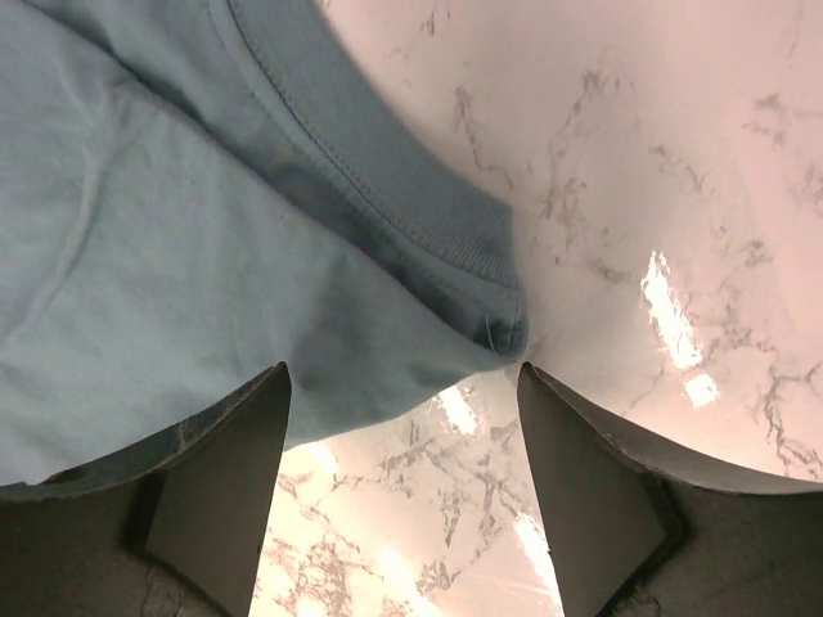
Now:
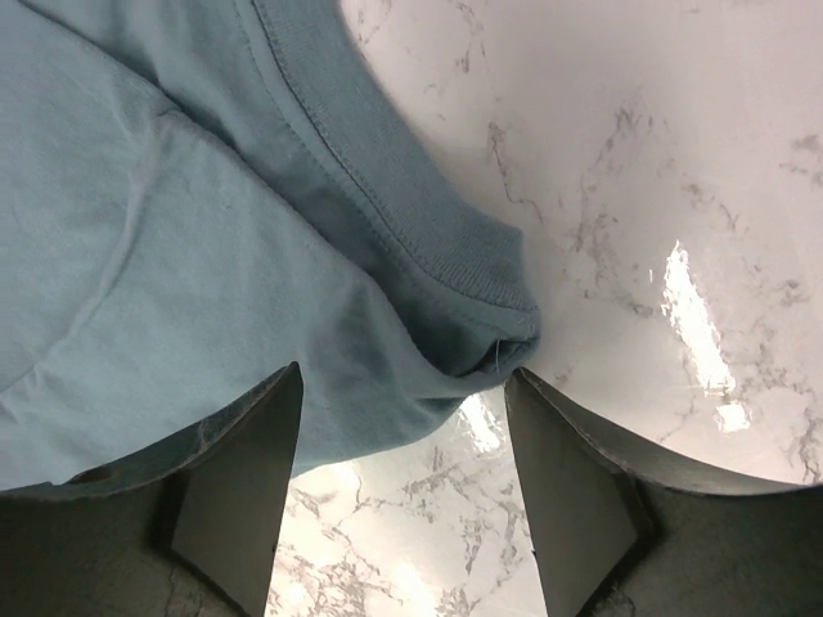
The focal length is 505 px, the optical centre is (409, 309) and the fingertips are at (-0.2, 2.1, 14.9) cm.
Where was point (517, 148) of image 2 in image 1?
[485, 113]
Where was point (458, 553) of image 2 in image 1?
[437, 526]
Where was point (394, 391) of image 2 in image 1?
[373, 367]
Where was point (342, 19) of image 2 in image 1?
out of view
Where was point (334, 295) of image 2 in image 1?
[313, 266]
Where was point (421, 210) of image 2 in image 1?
[401, 180]
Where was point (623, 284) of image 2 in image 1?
[593, 250]
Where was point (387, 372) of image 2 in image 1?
[366, 347]
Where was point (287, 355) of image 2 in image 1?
[260, 336]
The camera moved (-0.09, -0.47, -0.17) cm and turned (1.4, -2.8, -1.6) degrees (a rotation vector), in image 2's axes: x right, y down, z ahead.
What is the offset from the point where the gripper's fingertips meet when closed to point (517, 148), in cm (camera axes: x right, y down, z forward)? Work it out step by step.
Match in image 1: (485, 113)
Lens distortion: small
With the camera's turn undone = (485, 113) rotated by (-1.4, 2.8, 1.6) degrees = (515, 128)
Shift in y = 128 - 148 = -20 px
Pixels from centre = 128 - 309 = -181 px
Depth = (focal length * move down - pixels from centre * move ahead) / shift = (505 * (-0.47) - (-181) * (-0.17)) / (-20) = (-237.35 - 30.77) / (-20) = -268.12 / (-20) = 13.4 cm
Right of the camera = (x - centre x) * depth / focal length = (517 - 409) * 13.4 / 505 = 2.9 cm
Down from the camera = (y - centre y) * depth / focal length = (148 - 309) * 13.4 / 505 = -4.3 cm
Offset = (right, down, depth) - fingertips = (2.9, -4.3, 13.4) - (-0.2, 2.1, 14.9) = (3.1, -6.4, -1.5) cm
If I closed now, would that point be between the fingertips? no
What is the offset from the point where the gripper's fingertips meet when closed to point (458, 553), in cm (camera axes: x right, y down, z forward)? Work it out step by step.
Match in image 1: (437, 526)
Lens distortion: small, but the shift is too small to rely on once the turn is undone
Depth ~ 18.2 cm
Right of the camera = (x - centre x) * depth / focal length = (458 - 409) * 18.2 / 505 = 1.8 cm
Down from the camera = (y - centre y) * depth / focal length = (553 - 309) * 18.2 / 505 = 8.8 cm
Offset = (right, down, depth) - fingertips = (1.8, 8.8, 18.2) - (-0.2, 2.1, 14.9) = (2.0, 6.7, 3.3) cm
If I closed now, would that point be between the fingertips? no
